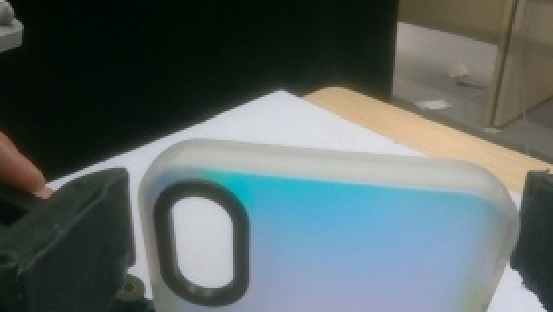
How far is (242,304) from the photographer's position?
0.095m

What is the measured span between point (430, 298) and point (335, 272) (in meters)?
0.019

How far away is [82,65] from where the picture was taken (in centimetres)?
103.2

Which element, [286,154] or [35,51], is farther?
[35,51]

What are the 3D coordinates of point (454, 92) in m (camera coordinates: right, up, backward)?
(0.835, 0.299, -2.051)

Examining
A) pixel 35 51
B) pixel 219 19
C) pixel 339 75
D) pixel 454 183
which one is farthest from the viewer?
pixel 339 75

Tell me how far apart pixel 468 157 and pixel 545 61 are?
161.6 centimetres

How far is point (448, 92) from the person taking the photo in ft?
6.747

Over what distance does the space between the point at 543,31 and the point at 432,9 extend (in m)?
0.436

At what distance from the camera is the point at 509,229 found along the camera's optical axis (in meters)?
0.072

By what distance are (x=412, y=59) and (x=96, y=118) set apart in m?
1.852

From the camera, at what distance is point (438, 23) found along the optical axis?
178.1 cm

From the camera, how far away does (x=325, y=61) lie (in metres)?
1.638

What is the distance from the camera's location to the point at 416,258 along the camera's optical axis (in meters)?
0.076

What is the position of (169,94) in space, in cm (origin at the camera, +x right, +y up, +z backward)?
(-30.3, 17.5, -125.1)

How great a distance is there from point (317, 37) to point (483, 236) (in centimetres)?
157.0

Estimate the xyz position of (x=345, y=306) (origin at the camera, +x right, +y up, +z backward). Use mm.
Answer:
(13, -29, -84)

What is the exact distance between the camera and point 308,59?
1.596 metres

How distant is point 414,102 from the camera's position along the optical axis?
1994 millimetres

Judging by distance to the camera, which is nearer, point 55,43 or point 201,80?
point 55,43

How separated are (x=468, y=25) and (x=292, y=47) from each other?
71.5 centimetres

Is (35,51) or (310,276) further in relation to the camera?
(35,51)

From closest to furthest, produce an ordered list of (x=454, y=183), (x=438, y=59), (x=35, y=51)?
(x=454, y=183), (x=35, y=51), (x=438, y=59)
